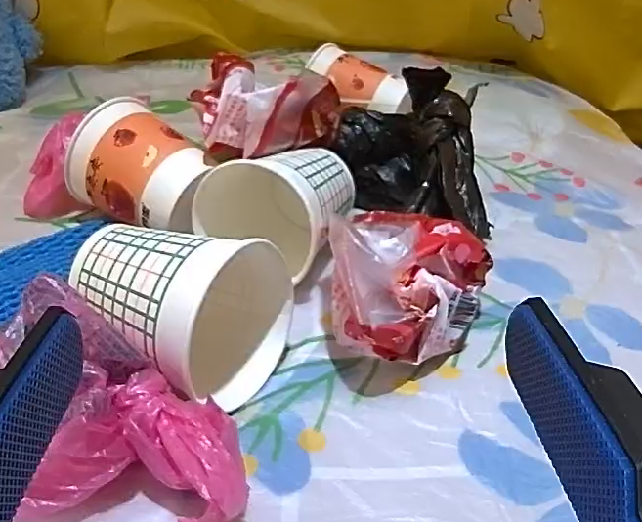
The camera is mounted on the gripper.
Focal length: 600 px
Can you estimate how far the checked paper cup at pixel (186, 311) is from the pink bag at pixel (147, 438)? 47mm
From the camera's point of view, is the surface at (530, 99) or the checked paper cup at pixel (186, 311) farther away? the surface at (530, 99)
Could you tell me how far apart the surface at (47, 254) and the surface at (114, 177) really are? 56mm
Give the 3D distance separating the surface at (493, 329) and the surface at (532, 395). 189mm
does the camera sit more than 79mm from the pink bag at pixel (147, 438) yes
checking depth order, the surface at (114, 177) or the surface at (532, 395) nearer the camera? the surface at (532, 395)
